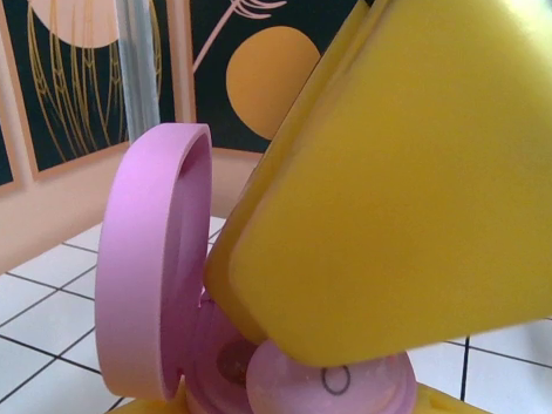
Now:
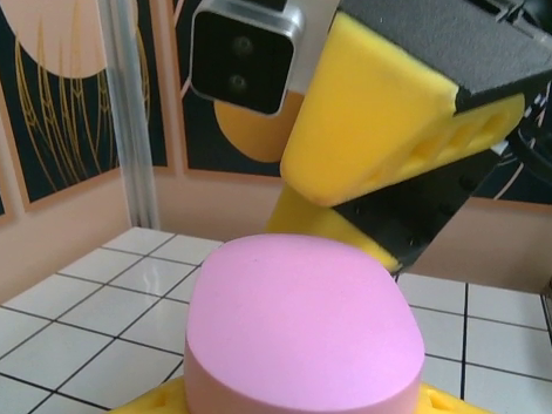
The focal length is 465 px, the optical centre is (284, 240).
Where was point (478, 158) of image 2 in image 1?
moved
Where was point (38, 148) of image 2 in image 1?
[48, 117]
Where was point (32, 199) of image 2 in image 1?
[40, 168]
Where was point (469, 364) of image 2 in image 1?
[472, 348]
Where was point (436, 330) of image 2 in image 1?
hidden
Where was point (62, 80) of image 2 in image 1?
[74, 49]
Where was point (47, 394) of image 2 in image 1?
[50, 359]
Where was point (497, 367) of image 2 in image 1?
[500, 353]
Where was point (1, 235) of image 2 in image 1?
[9, 202]
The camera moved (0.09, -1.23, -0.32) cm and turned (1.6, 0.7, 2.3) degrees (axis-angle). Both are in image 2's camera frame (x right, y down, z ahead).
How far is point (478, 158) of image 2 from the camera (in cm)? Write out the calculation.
Match in image 1: it moved, so can't triangulate
Depth ≈ 16.0 cm
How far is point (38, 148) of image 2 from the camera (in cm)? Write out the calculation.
Match in image 1: (48, 117)
Lens distortion: small
Corrected for the turn = (48, 117) rotated by (-1.6, -0.7, -2.3) degrees = (38, 140)
Shift in y = 140 - 148 = -8 px, too small to triangulate
Depth ≈ 67.9 cm
